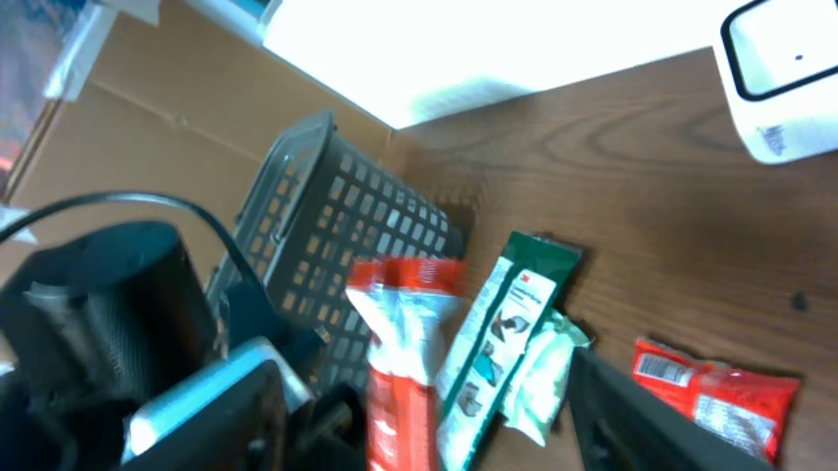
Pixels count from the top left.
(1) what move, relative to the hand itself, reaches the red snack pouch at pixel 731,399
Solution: Seen from the gripper's frame, the fingertips reach the red snack pouch at pixel 731,399 by moving 9 inches to the right, 6 inches down and 6 inches forward.
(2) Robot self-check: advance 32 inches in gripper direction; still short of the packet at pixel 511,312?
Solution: No.
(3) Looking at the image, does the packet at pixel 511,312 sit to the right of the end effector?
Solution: Yes.
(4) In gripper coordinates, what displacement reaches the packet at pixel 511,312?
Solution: In the end effector's own frame, reaching the packet at pixel 511,312 takes a move of 4 inches to the right, 8 inches down and 13 inches forward.
